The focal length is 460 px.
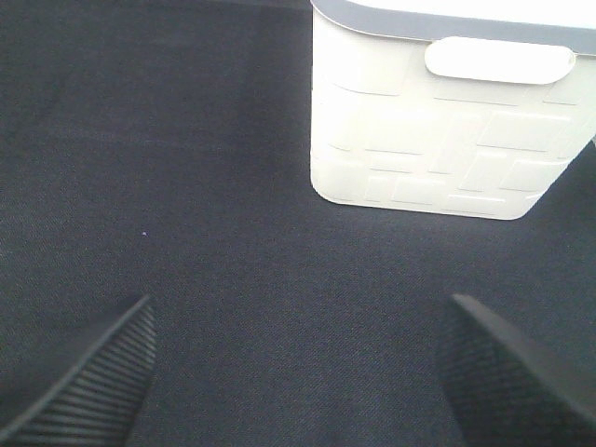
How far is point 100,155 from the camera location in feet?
1.560

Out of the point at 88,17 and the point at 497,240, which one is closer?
the point at 497,240

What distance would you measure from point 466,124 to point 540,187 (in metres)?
0.108

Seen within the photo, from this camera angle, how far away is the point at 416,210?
0.448 metres

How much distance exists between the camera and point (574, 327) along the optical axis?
38.3 cm

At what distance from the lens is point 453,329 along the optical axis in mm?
111

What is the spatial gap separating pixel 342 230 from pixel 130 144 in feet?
0.783

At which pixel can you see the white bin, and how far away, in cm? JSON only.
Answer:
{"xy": [438, 140], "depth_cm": 36.6}

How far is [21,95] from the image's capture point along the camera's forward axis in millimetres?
527

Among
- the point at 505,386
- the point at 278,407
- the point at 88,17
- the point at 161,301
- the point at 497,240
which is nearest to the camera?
the point at 505,386

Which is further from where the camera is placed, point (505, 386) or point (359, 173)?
point (359, 173)

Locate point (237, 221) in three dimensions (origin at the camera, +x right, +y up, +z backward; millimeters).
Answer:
(-56, -13, -433)

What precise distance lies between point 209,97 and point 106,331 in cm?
47.6

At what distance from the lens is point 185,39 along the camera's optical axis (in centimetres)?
61.1

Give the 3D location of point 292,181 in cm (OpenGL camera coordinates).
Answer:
(-0.5, 2.7, -46.8)

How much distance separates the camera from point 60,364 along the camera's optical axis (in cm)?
8.4

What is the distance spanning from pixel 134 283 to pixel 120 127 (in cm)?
19.6

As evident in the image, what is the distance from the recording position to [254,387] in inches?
13.41
